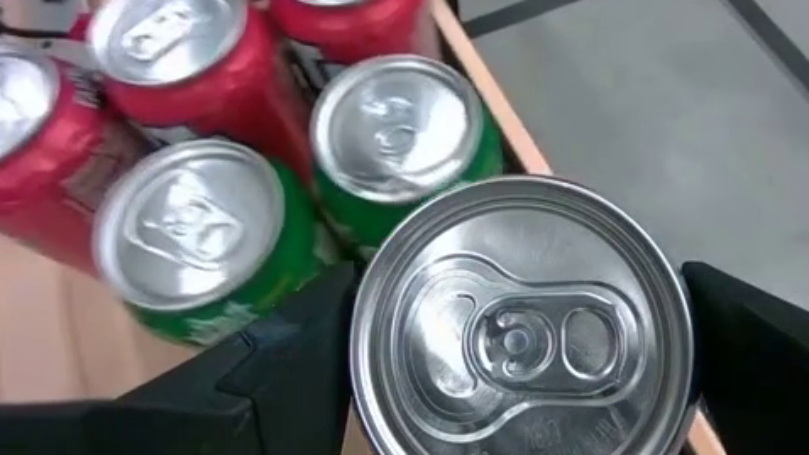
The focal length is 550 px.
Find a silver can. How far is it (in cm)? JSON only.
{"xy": [520, 337], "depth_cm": 8.9}
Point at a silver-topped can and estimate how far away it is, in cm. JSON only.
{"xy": [405, 134], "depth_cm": 17.1}
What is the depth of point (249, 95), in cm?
20.4
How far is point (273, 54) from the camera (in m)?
0.21
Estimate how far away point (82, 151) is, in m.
0.19
